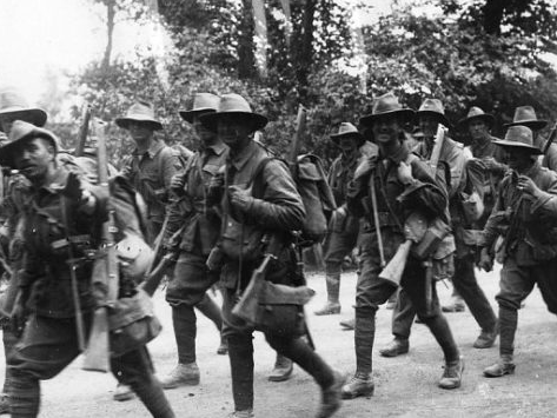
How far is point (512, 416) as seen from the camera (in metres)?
5.40

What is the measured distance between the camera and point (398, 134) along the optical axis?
596cm

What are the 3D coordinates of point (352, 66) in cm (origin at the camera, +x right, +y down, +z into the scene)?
(129, -247, 1449)

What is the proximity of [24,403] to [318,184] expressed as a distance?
3.12 meters

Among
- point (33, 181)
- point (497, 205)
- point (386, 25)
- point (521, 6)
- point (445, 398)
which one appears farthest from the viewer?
point (521, 6)

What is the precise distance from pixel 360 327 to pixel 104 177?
236 cm

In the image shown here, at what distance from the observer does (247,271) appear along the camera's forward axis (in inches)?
204

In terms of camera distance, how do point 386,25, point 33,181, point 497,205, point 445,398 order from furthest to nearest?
point 386,25 > point 497,205 > point 445,398 > point 33,181

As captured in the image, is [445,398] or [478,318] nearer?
[445,398]

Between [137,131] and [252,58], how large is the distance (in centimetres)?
786

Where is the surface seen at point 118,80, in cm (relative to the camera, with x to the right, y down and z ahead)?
(-242, -194, 1292)

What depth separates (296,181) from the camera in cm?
558

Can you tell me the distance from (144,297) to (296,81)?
409 inches

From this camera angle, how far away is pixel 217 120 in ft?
17.3

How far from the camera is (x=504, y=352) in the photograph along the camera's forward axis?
21.6ft

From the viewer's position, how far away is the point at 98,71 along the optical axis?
12876mm

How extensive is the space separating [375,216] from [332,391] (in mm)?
1423

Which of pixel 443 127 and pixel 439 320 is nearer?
pixel 439 320

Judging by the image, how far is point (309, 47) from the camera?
48.2 ft

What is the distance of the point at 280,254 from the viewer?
5136mm

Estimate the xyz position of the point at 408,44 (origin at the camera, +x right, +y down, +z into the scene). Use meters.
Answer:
(2.37, -3.01, 15.20)

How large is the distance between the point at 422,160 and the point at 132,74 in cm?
800

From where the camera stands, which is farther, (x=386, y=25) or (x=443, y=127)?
(x=386, y=25)
